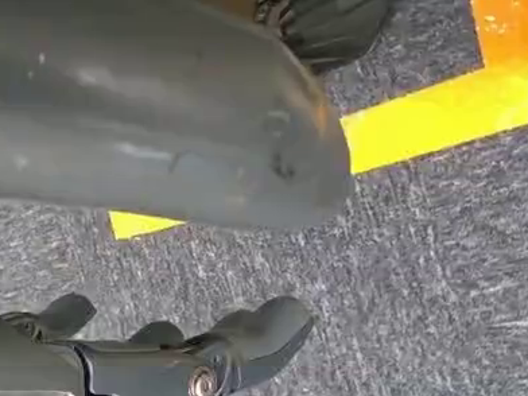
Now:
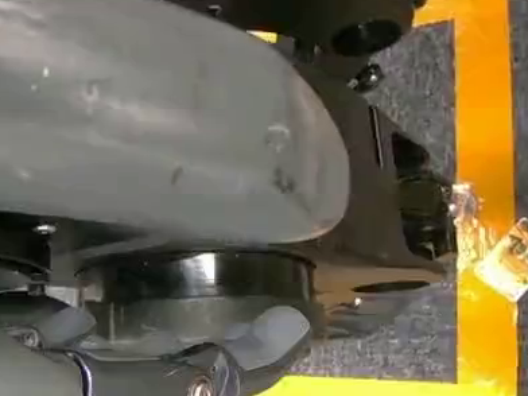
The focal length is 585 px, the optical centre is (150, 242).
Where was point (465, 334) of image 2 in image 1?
[481, 4]
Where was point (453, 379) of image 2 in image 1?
[478, 63]
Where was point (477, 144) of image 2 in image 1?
out of view
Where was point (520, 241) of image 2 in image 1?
out of view
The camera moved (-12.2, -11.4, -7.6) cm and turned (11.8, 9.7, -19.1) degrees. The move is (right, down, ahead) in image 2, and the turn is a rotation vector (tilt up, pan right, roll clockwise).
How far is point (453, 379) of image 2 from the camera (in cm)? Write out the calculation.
In image 1: (478, 63)
Lens distortion: small
Corrected for the turn = (478, 63) rotated by (-11.8, -9.7, 19.1) degrees = (371, 284)
Disparity in y = 284 − 379 = -95 px
Pixels from centre = 284 − 242 = 42 px
Depth = (focal length × move down − pixels from centre × move ahead) ÷ disparity = (585 × (-11.4) − 42 × (-7.6)) ÷ (-95) = (-6669 − (-319.2)) ÷ (-95) = -6349.8 ÷ (-95) = 66.8 cm
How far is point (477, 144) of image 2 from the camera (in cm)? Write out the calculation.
In image 1: out of view, so can't triangulate
Estimated depth ≈ 70.1 cm
